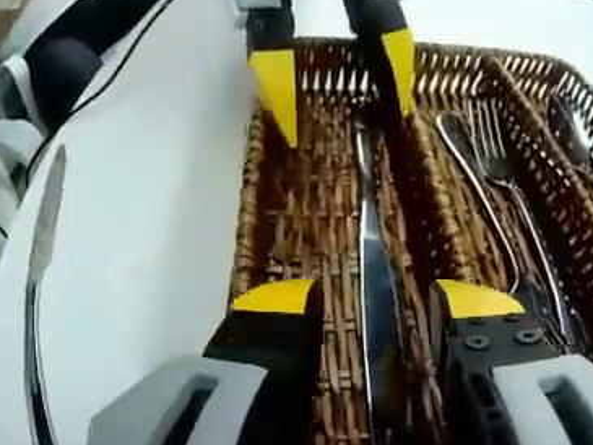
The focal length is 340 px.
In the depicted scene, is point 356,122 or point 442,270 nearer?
point 442,270

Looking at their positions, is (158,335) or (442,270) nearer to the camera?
(442,270)

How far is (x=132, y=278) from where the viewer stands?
0.179 m

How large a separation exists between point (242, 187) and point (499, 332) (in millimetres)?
112

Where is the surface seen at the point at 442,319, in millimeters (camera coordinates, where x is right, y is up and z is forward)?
(41, -31, 95)

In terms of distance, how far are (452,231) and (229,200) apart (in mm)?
128

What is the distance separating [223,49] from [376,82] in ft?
0.632

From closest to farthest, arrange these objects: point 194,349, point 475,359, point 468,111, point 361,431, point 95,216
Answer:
1. point 475,359
2. point 361,431
3. point 194,349
4. point 95,216
5. point 468,111

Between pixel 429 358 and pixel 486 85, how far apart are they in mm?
202

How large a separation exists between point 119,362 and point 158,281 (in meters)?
0.052

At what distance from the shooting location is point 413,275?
0.168m

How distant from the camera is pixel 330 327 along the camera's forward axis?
0.157 m

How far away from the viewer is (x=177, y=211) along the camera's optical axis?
7.99 inches

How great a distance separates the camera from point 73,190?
0.212 m

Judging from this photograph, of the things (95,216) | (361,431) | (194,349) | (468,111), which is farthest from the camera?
(468,111)

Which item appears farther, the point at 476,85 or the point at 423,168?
the point at 476,85

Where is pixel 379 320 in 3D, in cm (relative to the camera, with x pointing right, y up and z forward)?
(3.6, -4.8, 15.6)

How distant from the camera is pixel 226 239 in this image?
0.192 m

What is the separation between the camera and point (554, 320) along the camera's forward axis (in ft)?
0.453

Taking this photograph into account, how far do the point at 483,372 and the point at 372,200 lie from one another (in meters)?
0.136

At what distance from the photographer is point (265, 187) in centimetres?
17.1

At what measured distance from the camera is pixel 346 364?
14.7 centimetres

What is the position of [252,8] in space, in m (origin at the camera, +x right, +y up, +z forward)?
(-0.025, 0.098, 0.140)
